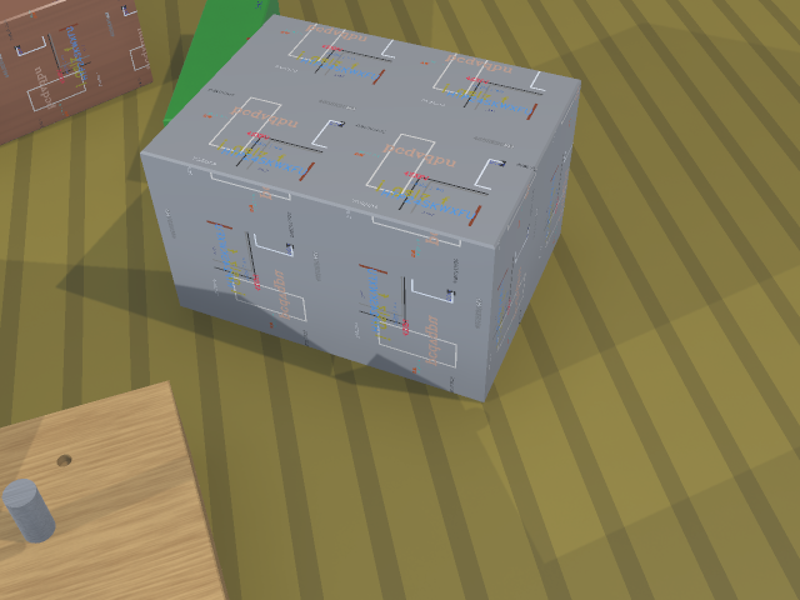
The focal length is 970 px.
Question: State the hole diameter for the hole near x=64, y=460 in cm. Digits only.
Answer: 0.5

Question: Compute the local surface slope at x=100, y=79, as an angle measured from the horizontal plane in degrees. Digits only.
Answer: 90

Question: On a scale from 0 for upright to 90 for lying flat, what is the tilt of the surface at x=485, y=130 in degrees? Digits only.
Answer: 90

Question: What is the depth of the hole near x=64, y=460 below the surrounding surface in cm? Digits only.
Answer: 0.4

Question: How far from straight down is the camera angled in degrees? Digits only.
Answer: 43

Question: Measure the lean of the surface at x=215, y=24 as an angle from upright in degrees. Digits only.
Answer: 90

